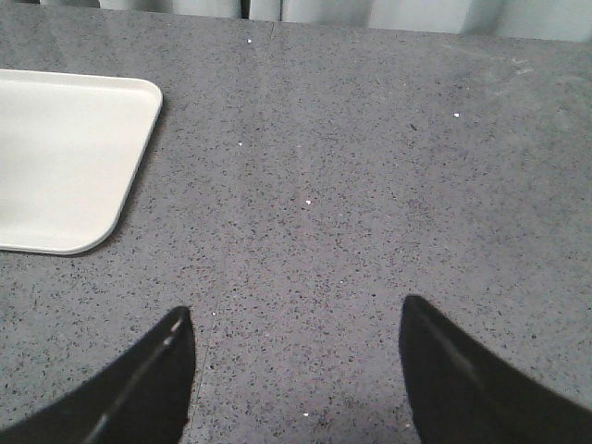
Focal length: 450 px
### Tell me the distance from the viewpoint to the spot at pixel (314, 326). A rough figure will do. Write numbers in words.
thirty-three centimetres

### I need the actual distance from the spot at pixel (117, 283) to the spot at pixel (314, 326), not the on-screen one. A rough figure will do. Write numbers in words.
fifteen centimetres

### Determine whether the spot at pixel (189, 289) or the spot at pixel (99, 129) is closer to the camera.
the spot at pixel (189, 289)

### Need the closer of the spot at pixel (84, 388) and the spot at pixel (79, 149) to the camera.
the spot at pixel (84, 388)

